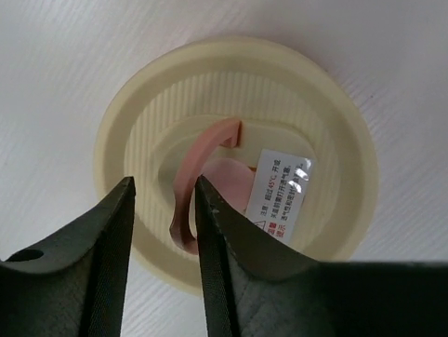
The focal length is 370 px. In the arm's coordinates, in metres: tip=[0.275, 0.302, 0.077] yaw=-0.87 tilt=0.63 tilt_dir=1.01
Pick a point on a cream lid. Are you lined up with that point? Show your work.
Cream lid: at (145, 119)
Where the gripper would land, going straight down: (190, 136)
Offset right in the image ≈ -0.016 m
Offset up in the image ≈ 0.018 m
Image right, in the arm's axes = (cos(yaw), sin(yaw)) = (cos(-0.87), sin(-0.87)) = (0.645, -0.764)
Image up, in the arm's axes = (-sin(yaw), cos(yaw)) = (0.764, 0.645)
Move = offset right × image right + offset up × image up = -0.016 × (0.645, -0.764) + 0.018 × (0.764, 0.645) = (0.003, 0.024) m
New position = tip + move = (0.275, 0.302) + (0.003, 0.024) = (0.278, 0.326) m
Distance to move = √(0.003² + 0.024²) = 0.024 m
Lined up (within 0.02 m)? 0.024 ≥ 0.02, so no
